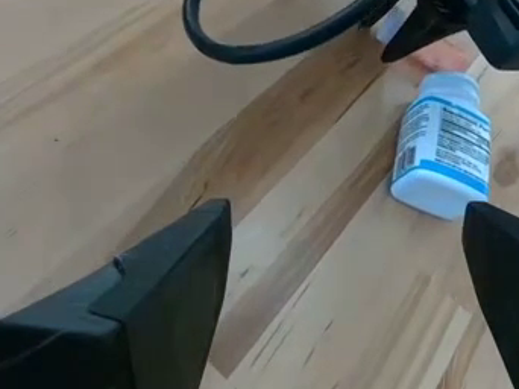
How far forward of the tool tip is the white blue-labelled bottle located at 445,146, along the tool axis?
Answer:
6.3 in
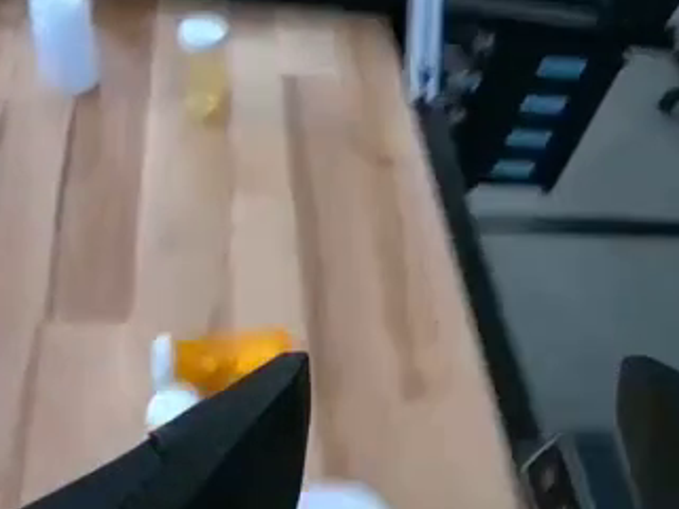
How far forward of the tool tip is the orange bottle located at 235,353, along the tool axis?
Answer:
7.7 in
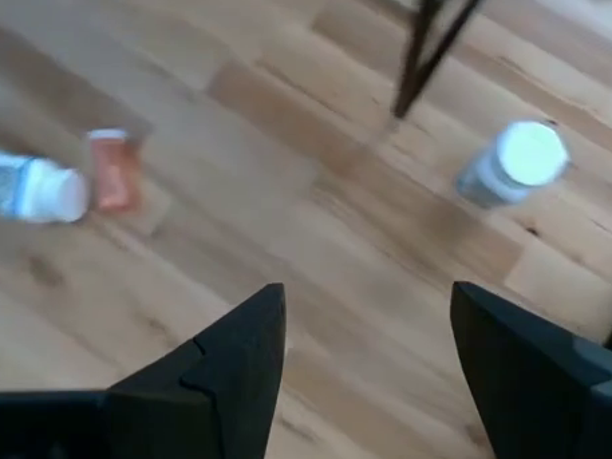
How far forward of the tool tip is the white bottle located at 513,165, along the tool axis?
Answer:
6.4 in
